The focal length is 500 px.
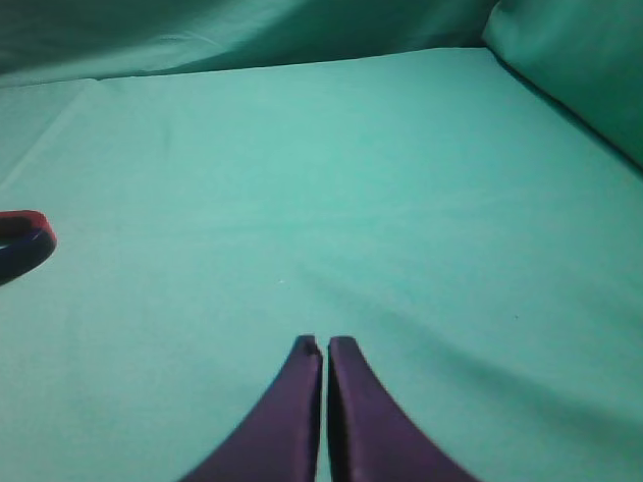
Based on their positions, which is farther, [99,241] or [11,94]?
[11,94]

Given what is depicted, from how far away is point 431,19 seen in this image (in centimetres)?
59.1

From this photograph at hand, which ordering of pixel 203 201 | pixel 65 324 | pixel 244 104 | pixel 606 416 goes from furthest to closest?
pixel 244 104
pixel 203 201
pixel 65 324
pixel 606 416

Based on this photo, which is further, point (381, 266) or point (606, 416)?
point (381, 266)

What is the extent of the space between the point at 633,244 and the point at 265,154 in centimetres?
29.5

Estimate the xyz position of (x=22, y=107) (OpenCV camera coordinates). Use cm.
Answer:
(-33.7, -15.1, 56.6)

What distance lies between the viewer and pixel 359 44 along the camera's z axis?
2.003 ft

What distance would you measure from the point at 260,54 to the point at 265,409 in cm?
59.8

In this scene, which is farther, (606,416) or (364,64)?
(364,64)

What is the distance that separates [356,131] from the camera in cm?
47.0

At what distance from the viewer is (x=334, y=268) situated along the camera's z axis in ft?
1.095

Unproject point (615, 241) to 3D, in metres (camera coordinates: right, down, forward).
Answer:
(0.195, 0.000, 0.333)

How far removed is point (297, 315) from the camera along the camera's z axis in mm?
306

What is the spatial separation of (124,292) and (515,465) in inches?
9.70

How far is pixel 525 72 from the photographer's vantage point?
51.2 cm

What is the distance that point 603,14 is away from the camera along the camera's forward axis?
393mm

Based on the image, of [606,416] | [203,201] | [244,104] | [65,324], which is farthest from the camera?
[244,104]

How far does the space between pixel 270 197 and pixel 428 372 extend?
19.5 cm

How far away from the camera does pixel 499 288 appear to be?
1.018ft

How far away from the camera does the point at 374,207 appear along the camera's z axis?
0.381 meters

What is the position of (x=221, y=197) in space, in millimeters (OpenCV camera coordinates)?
(-81, -36, 406)

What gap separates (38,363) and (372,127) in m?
0.331

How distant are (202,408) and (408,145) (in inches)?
11.30
